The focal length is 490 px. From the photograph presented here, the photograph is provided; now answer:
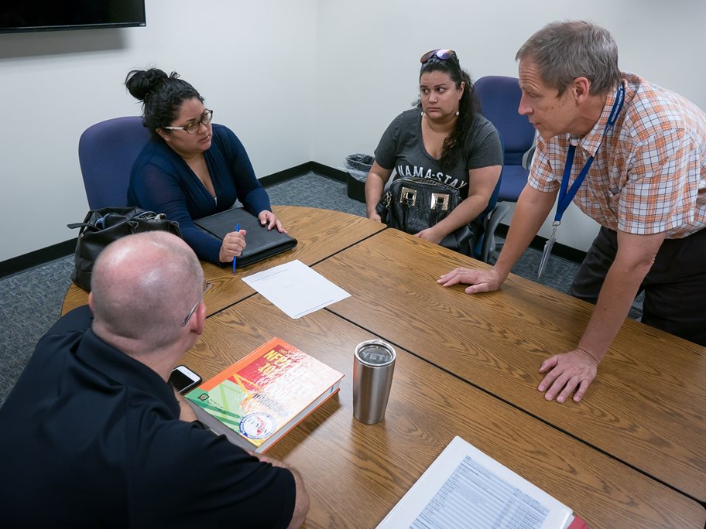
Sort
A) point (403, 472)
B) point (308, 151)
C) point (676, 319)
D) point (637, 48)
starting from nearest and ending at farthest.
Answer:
1. point (403, 472)
2. point (676, 319)
3. point (637, 48)
4. point (308, 151)

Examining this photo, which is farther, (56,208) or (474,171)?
(56,208)

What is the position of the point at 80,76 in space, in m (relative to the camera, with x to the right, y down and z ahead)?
(-1.49, -1.04, 2.71)

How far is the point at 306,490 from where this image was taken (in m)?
0.88

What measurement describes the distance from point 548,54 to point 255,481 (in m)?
1.10

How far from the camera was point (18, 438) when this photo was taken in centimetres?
76

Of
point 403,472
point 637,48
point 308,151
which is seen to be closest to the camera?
point 403,472

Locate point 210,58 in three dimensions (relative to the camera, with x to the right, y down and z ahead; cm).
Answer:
(-96, -139, 333)

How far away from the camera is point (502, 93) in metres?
2.88

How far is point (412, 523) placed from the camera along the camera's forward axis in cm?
85

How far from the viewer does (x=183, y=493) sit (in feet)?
2.39

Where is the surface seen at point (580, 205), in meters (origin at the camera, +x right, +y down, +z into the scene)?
(0.70, -0.18, 1.50)

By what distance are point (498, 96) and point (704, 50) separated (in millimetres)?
1008

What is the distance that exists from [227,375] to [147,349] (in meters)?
0.30

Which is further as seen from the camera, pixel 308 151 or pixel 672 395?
pixel 308 151

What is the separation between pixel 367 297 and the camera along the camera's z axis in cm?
146

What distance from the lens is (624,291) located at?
46.9 inches

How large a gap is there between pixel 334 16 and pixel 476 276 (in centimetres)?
302

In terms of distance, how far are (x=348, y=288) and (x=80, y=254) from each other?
2.48 ft

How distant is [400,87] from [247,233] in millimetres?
2325

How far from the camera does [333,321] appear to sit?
135 cm

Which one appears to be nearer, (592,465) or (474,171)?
(592,465)

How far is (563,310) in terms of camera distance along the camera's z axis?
1432 mm
